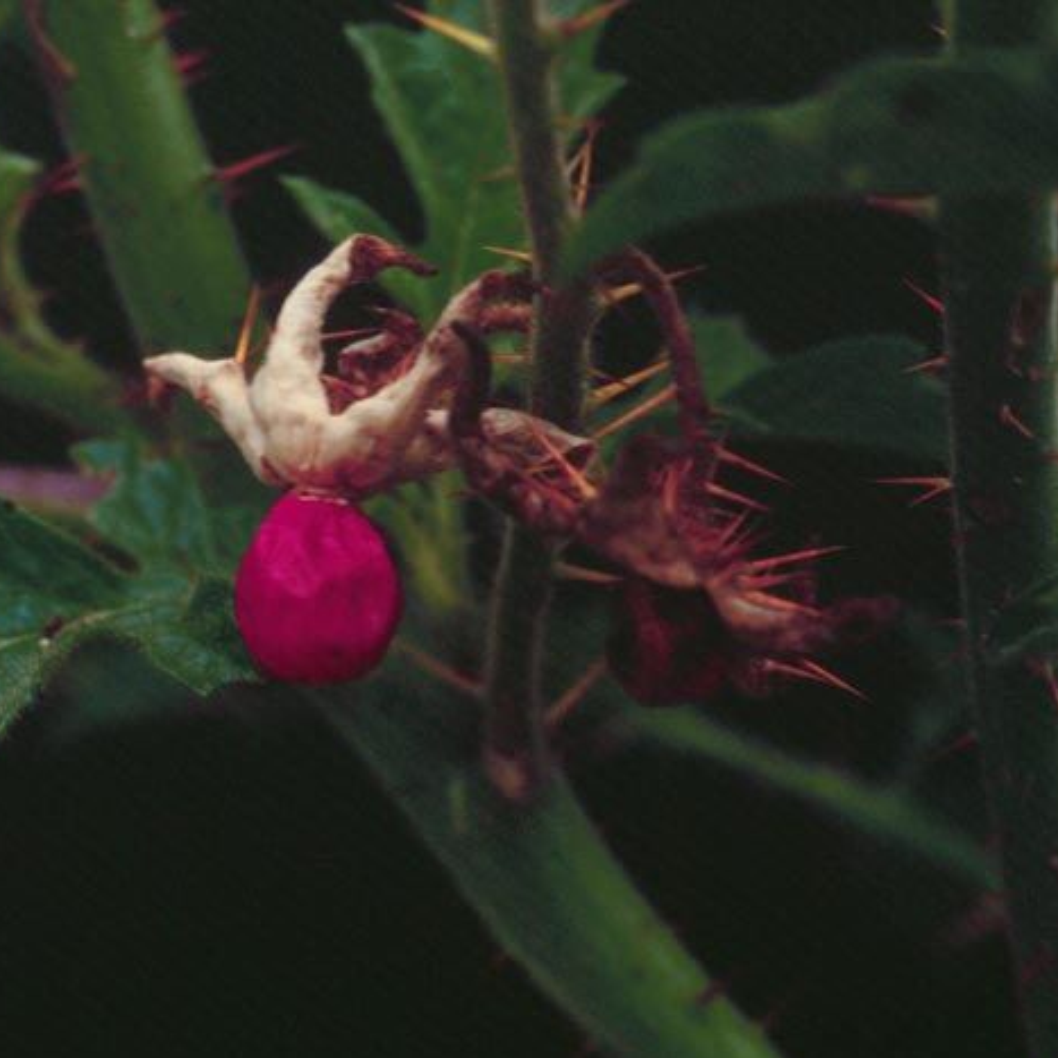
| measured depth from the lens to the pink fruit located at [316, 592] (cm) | 21.5 |
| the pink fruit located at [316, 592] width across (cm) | 1.4 |
